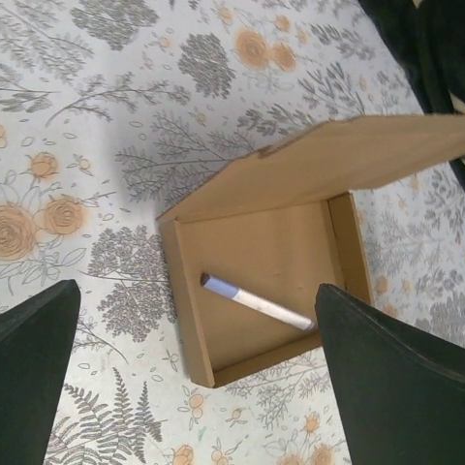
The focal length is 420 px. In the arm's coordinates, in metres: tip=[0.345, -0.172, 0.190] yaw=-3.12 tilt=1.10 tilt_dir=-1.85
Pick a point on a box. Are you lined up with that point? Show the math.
Box: pixel (262, 230)
Going straight down, the gripper lands at: (76, 293)
Error right in the picture ≈ 0.167 m
Error up in the picture ≈ 0.059 m
Picture right, in the arm's axes = (cos(yaw), sin(yaw)) = (cos(-3.12), sin(-3.12)) = (-1.000, -0.022)
Picture up, in the arm's axes = (-sin(yaw), cos(yaw)) = (0.022, -1.000)
Move = error right × picture right + error up × picture up = 0.167 × (-1.000, -0.022) + 0.059 × (0.022, -1.000) = (-0.166, -0.063) m
New position = tip + move = (0.345, -0.172) + (-0.166, -0.063) = (0.179, -0.235) m
Length of the move = √((-0.166)² + (-0.063)²) = 0.178 m
Lined up (within 0.02 m)? 0.178 ≥ 0.02, so no
